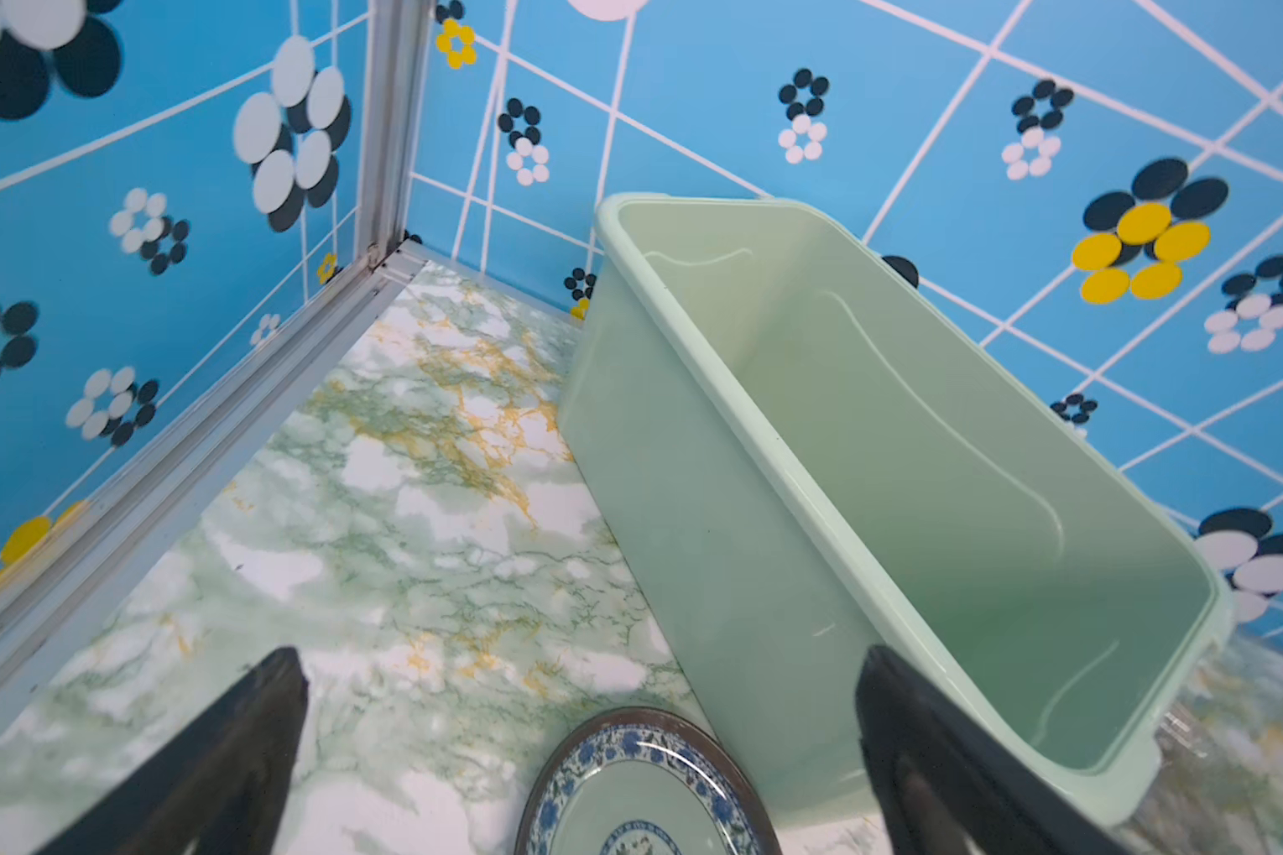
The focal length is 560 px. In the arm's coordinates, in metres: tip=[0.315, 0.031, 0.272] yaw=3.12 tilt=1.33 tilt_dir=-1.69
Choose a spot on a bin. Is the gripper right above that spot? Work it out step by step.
Bin: pixel (660, 495)
Where the gripper would land: below the image
Gap right in the image ≈ 0.125 m
Gap up in the image ≈ 0.176 m
Image right, in the arm's axes = (cos(yaw), sin(yaw)) = (cos(3.12), sin(3.12)) = (-1.000, 0.022)
Image up, in the arm's axes = (-sin(yaw), cos(yaw)) = (-0.022, -1.000)
Move = gap right × image right + gap up × image up = 0.125 × (-1.000, 0.022) + 0.176 × (-0.022, -1.000) = (-0.129, -0.173) m
Target = tip + move = (0.315, 0.031) + (-0.129, -0.173) = (0.186, -0.142) m
Distance to move = √((-0.129)² + (-0.173)²) = 0.216 m
Lined up (within 0.02 m)? 0.216 ≥ 0.02, so no
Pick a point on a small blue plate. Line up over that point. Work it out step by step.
Small blue plate: pixel (644, 817)
Where the gripper would land: below the image
Gap right in the image ≈ 0.141 m
Gap up in the image ≈ 0.038 m
Image right, in the arm's axes = (cos(yaw), sin(yaw)) = (cos(3.12), sin(3.12)) = (-1.000, 0.022)
Image up, in the arm's axes = (-sin(yaw), cos(yaw)) = (-0.022, -1.000)
Move = gap right × image right + gap up × image up = 0.141 × (-1.000, 0.022) + 0.038 × (-0.022, -1.000) = (-0.142, -0.035) m
Target = tip + move = (0.315, 0.031) + (-0.142, -0.035) = (0.173, -0.004) m
Distance to move = √((-0.142)² + (-0.035)²) = 0.146 m
Lined up before the move (within 0.02 m)? 0.146 ≥ 0.02, so no
